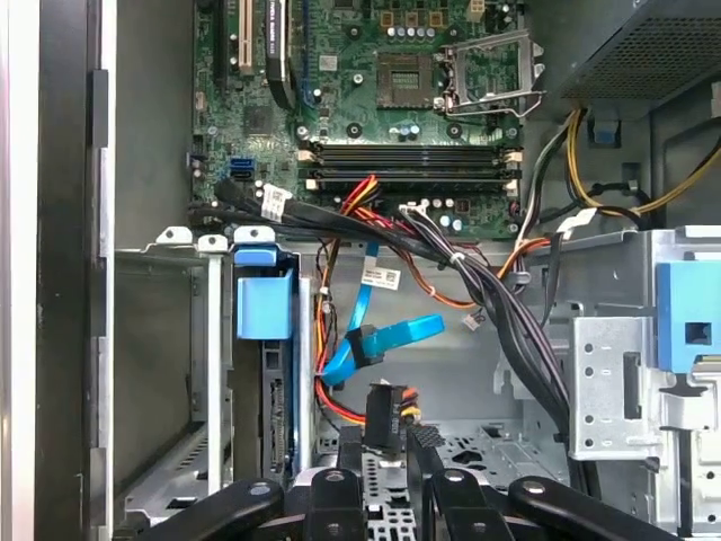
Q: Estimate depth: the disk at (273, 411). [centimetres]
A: 19.4
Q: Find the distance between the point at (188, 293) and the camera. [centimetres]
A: 33.4
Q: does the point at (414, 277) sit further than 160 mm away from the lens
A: yes
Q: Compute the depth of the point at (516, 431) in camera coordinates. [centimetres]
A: 33.9
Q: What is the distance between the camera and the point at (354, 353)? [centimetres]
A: 25.3
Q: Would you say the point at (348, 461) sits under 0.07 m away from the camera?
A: no
